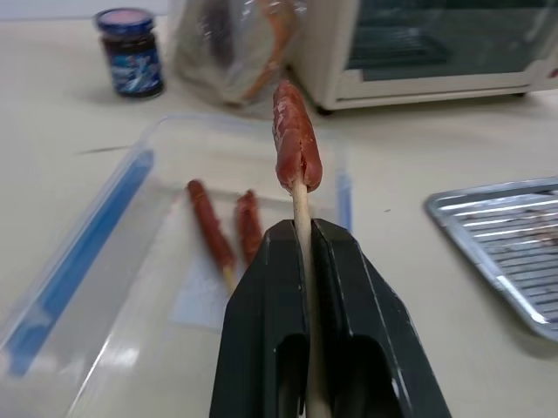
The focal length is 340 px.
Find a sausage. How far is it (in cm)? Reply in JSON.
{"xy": [296, 137], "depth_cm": 12.7}
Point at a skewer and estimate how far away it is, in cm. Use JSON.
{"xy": [302, 226], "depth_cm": 9.2}
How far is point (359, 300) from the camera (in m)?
0.064
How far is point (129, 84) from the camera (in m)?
0.363
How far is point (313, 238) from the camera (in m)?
0.086
